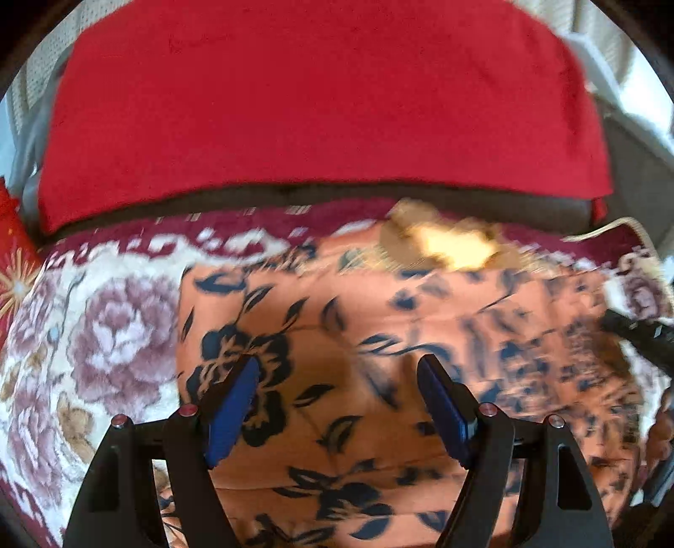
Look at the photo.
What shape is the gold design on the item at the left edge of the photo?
It is shaped like a starburst, with lines spreading out from a center.
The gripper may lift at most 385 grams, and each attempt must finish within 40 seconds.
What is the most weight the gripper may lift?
The gripper may lift at most 385 grams.
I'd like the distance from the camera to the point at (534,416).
It's roughly 103 mm from the lens.
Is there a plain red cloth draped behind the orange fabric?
Yes, there is.
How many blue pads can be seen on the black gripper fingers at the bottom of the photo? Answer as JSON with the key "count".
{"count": 2}
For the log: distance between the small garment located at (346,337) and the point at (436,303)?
I'd say 59 mm.
